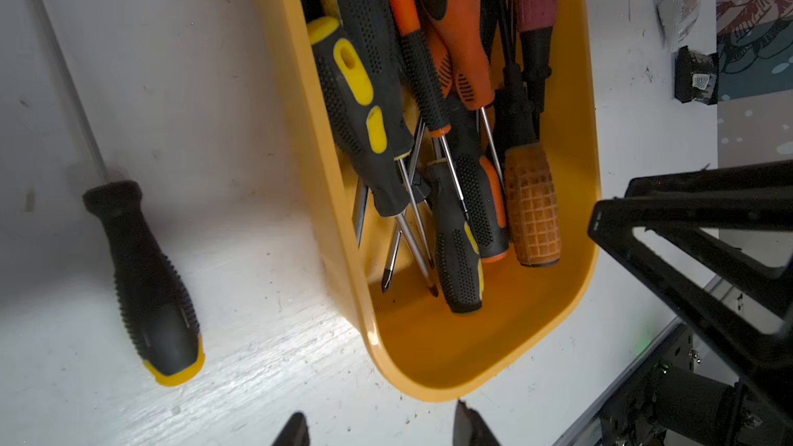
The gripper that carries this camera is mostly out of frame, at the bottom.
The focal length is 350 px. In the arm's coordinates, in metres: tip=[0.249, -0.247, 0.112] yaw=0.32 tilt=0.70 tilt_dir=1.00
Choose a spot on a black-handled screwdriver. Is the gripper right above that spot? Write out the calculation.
Black-handled screwdriver: at (156, 305)
Where the gripper would land: (277, 325)
Error right in the picture ≈ -0.051 m
Error up in the picture ≈ 0.021 m
Picture right, in the arm's axes = (cos(yaw), sin(yaw)) = (cos(0.32), sin(0.32)) = (0.949, 0.315)
Picture up, in the arm's axes = (-sin(yaw), cos(yaw)) = (-0.315, 0.949)
Move = error right × picture right + error up × picture up = -0.051 × (0.949, 0.315) + 0.021 × (-0.315, 0.949) = (-0.055, 0.004) m
Goal = tip + move = (0.249, -0.247) + (-0.055, 0.004) = (0.194, -0.243) m
Distance to move = √((-0.055)² + 0.004²) = 0.055 m
Lined up (within 0.02 m)? 0.055 ≥ 0.02, so no
